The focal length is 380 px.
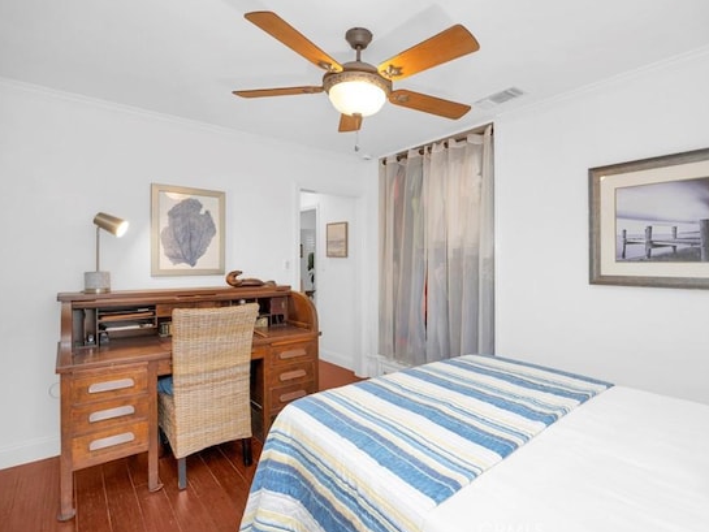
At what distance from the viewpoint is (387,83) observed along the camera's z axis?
1715mm

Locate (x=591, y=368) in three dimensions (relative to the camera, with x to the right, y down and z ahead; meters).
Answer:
(1.61, 0.70, 2.47)

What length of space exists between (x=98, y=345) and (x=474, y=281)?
9.24ft

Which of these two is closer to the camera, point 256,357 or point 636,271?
point 636,271

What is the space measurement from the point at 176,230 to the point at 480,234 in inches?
99.5

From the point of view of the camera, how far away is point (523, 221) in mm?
2863

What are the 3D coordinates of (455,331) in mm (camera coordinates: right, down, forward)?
(938, 594, 3410)

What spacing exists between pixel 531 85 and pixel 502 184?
2.54ft

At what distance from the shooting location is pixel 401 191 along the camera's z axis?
393 cm

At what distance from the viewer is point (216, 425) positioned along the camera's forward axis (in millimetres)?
2440

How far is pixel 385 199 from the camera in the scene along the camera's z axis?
409cm

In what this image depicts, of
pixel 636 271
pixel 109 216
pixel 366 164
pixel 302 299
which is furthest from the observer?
pixel 366 164

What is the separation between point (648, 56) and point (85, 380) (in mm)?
3602

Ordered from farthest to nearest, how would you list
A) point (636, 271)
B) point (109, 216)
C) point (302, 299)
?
point (302, 299) > point (109, 216) > point (636, 271)

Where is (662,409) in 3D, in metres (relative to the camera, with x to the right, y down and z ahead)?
(1.27, 0.59, 1.48)

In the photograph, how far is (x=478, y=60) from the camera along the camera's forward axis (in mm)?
2161

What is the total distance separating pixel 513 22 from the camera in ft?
5.95

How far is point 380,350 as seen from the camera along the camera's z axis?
4.19 meters

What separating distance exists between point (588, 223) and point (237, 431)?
272 centimetres

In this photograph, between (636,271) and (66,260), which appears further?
(66,260)

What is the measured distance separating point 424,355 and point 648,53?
283 cm

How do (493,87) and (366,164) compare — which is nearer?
(493,87)

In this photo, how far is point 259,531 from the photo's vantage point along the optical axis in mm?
1423
